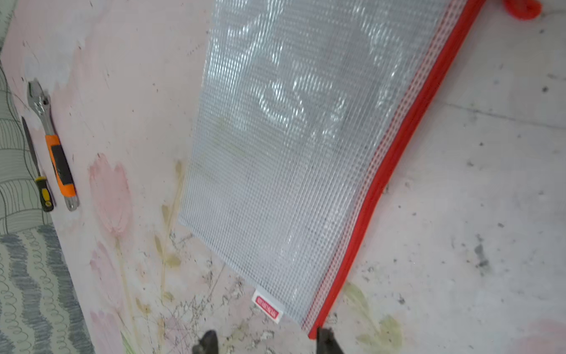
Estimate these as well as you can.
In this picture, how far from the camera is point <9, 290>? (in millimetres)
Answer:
469
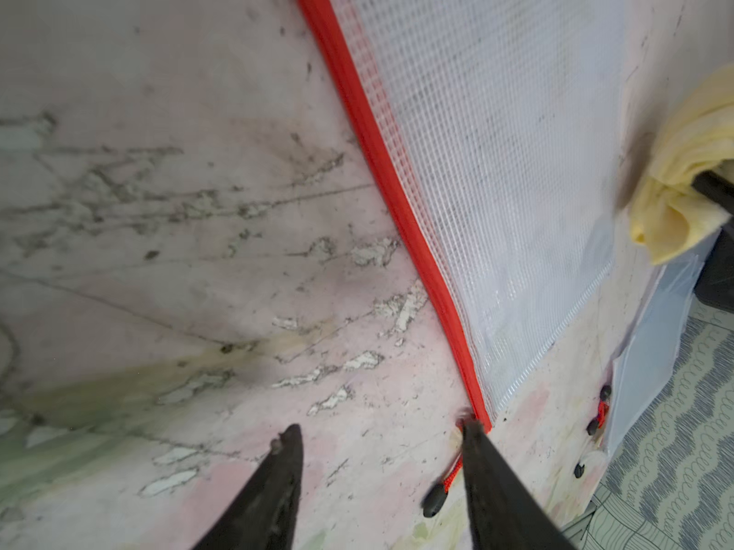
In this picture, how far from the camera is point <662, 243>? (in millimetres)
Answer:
182
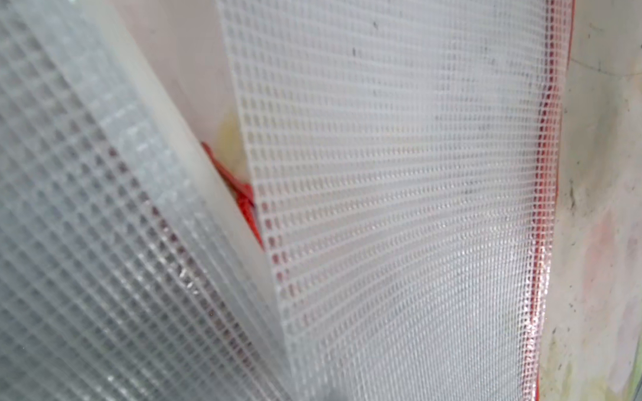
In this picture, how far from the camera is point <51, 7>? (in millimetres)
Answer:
71
